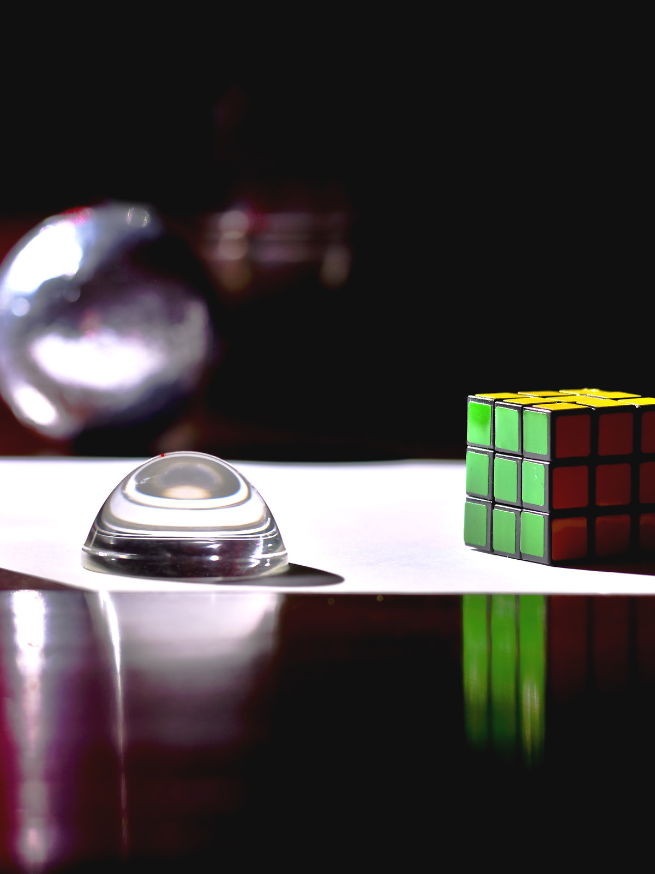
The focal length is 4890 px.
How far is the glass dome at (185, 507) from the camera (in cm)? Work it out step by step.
Edges: (83, 544), (286, 553)
Real size: about 7.5 cm
Apparent size = sqrt((286 - 83)^2 + (553 - 544)^2) = 203 px
Distance from the camera = focal length * real size / apparent size = 4890 * 7.5 / 203 = 180.7 cm
